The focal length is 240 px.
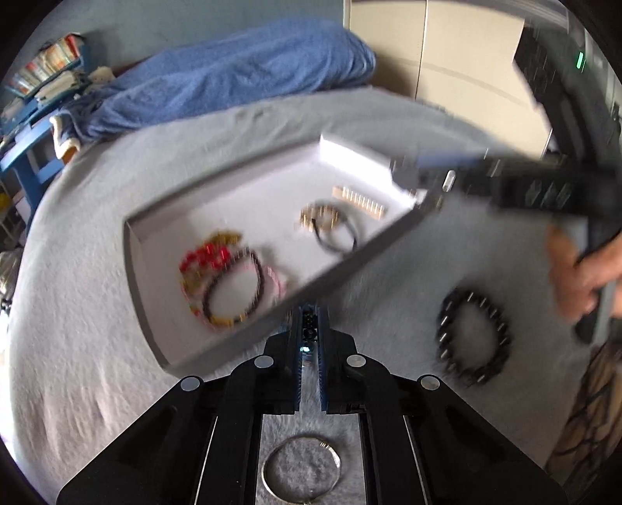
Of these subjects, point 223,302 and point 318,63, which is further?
point 318,63

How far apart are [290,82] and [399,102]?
0.415 metres

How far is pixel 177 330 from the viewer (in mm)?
158

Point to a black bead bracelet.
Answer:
(474, 338)

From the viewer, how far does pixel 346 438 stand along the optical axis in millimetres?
114

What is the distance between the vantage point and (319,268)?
201 millimetres

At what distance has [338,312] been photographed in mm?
173

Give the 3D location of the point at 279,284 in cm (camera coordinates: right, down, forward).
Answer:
(-2.5, 2.2, 18.5)

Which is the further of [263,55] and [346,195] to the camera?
[263,55]

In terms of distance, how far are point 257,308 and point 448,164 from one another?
0.520 ft

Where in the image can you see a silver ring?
(301, 469)

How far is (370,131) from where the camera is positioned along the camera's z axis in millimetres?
448

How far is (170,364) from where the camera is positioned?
0.108 m

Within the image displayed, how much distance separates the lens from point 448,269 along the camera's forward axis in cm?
20.0

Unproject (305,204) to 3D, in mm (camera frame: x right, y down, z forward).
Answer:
(-6, -57, 259)

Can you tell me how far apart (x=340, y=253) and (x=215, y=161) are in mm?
285

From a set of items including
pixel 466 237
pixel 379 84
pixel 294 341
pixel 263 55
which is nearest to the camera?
pixel 294 341

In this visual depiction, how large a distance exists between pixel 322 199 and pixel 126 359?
0.834ft

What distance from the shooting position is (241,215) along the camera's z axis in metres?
0.249
